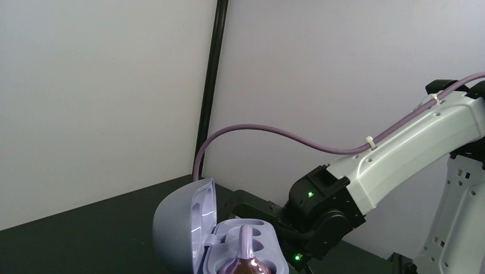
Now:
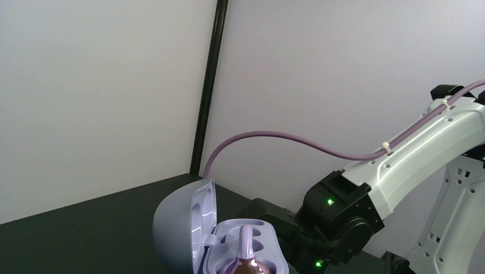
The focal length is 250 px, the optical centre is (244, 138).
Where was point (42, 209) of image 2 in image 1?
[43, 214]
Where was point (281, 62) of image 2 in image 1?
[283, 61]
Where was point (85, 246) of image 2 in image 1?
[86, 252]
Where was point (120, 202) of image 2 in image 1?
[121, 206]
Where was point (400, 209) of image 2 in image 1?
[406, 211]
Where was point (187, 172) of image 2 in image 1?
[189, 173]
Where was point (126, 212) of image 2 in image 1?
[128, 216]
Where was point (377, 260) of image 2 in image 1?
[384, 261]
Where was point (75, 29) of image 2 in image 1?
[73, 32]
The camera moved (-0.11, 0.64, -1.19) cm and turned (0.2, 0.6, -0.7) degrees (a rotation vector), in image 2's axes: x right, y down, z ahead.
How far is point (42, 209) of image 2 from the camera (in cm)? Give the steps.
In image 1: (43, 214)
Lens distortion: small
Corrected for the turn = (43, 214) rotated by (-0.2, -0.6, 0.7) degrees = (38, 213)
Shift in x = 38 − 42 = -4 px, too small to triangulate
Depth ≈ 57.8 cm
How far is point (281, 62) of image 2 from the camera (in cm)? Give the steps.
In image 1: (283, 61)
Lens distortion: small
Corrected for the turn = (283, 61) rotated by (-0.2, -0.6, 0.7) degrees = (281, 63)
Shift in y = 63 − 62 = 1 px, too small to triangulate
Depth ≈ 79.5 cm
